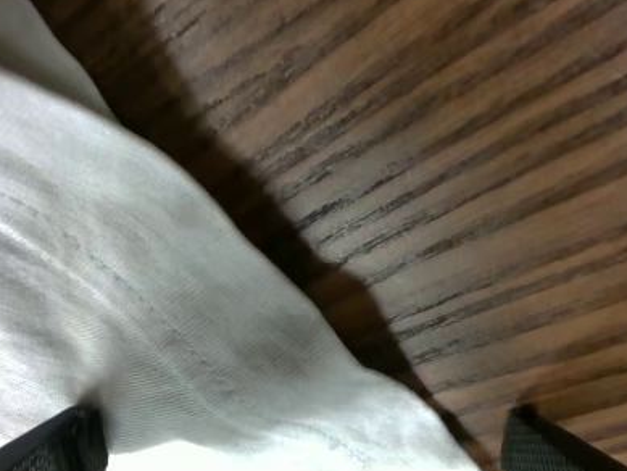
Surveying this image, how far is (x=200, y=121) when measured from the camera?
0.215ft

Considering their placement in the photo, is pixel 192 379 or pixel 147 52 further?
pixel 192 379

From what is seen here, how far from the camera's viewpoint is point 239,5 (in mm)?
56

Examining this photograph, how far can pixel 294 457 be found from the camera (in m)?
0.10

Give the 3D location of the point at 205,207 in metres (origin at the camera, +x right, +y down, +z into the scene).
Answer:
(-0.014, -0.004, 0.070)

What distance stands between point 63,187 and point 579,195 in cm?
6.5

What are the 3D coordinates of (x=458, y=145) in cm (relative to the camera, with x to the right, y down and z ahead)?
(1.7, -1.1, 6.2)

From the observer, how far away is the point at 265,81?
0.06 m

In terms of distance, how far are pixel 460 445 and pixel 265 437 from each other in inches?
1.50

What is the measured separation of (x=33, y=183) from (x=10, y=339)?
3.1 cm

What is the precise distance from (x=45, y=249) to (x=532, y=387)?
7.9 centimetres

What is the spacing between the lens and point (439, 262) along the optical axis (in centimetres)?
7.4

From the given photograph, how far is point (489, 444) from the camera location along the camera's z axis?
100mm

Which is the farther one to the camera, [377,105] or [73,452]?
[73,452]

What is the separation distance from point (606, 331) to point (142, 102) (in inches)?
2.85

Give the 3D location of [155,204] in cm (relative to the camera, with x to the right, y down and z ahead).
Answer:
(-2.1, -0.4, 6.8)

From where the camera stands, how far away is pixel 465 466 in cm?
10.2

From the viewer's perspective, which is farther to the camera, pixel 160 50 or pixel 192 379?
pixel 192 379

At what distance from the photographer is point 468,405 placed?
0.307 ft

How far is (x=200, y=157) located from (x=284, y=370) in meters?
0.04

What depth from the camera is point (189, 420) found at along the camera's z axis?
0.09m
